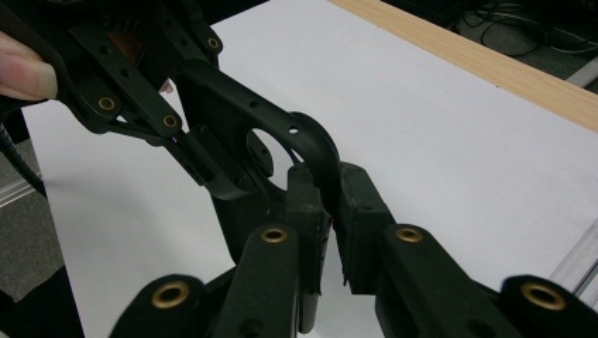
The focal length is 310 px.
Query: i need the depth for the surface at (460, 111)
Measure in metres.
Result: 0.356 metres
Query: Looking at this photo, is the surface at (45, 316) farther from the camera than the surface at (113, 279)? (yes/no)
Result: yes
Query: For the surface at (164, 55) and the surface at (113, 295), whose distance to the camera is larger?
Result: the surface at (113, 295)
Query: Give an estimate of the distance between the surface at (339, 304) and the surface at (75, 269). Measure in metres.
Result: 0.241 metres
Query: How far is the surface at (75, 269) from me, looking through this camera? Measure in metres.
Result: 0.280 metres
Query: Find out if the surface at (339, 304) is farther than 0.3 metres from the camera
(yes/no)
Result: no
